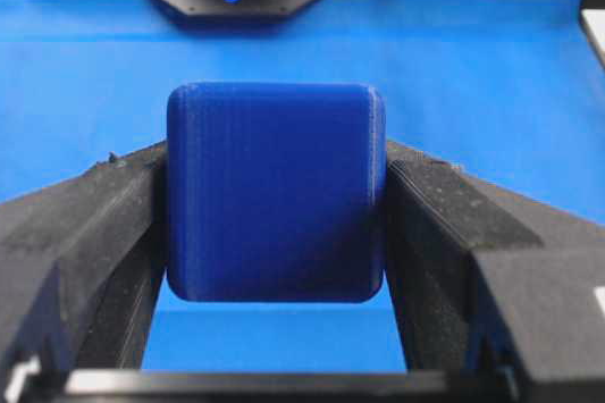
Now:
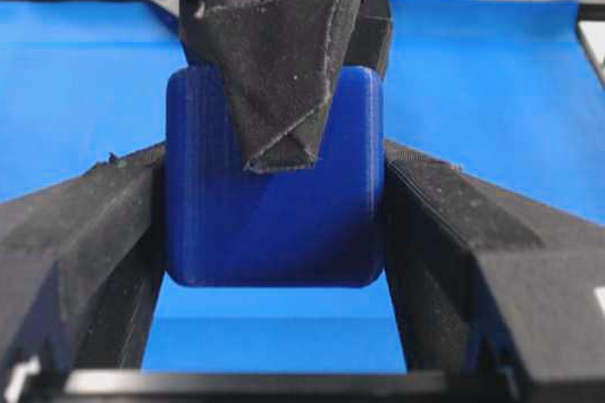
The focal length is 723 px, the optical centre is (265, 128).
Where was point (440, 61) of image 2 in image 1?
[443, 52]
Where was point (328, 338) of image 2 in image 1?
[332, 332]
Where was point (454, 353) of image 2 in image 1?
on the gripper
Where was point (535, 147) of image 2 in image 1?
[538, 137]
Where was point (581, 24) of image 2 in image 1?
[584, 12]
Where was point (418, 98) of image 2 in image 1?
[420, 89]
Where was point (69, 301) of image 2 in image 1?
on the gripper
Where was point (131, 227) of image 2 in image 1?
on the gripper
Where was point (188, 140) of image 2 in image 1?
moved
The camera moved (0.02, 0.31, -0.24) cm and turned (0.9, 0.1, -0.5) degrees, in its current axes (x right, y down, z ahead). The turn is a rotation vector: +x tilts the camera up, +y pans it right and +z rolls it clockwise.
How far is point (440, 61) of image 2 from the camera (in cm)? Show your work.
In image 1: (443, 52)
Lens distortion: small
With the camera's turn undone = (443, 52) rotated by (-0.9, -0.1, 0.5) degrees = (442, 65)
Shift in y = 65 - 61 = 4 px, too small to triangulate
Estimated depth ≈ 61.3 cm
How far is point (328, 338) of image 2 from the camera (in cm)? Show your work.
In image 1: (332, 332)
Lens distortion: small
With the camera's turn undone = (332, 332) rotated by (-0.9, -0.1, 0.5) degrees = (329, 345)
Shift in y = 345 - 338 = 7 px, too small to triangulate
Estimated depth ≈ 42.9 cm
